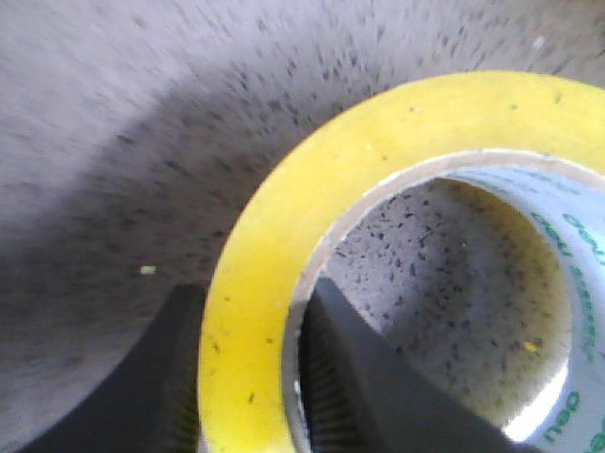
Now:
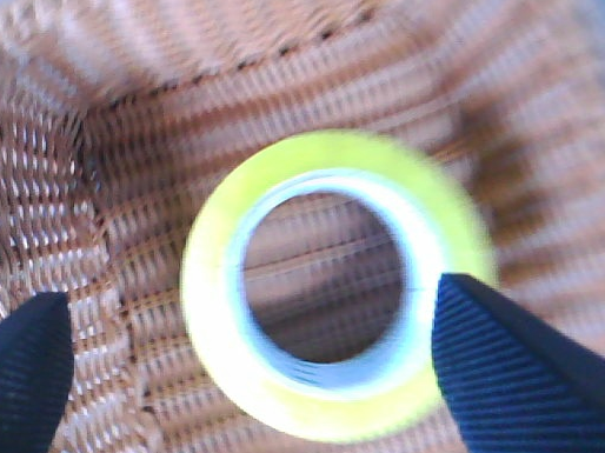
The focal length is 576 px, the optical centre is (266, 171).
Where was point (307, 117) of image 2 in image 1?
out of view
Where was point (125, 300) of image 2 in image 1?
out of view
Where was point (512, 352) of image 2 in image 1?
on the gripper
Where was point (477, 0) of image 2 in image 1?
out of view
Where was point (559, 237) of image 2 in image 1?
out of view
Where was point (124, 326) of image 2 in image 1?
out of view
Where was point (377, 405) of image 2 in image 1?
out of view
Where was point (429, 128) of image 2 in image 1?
out of view
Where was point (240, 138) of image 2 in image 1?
out of view
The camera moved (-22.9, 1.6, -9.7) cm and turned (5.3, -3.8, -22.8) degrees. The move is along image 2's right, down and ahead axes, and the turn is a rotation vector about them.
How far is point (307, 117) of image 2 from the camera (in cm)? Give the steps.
Same point in image 1: out of view, so can't triangulate
Depth ≈ 27.9 cm
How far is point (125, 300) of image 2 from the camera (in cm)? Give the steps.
Same point in image 1: out of view, so can't triangulate
Depth ≈ 27.4 cm
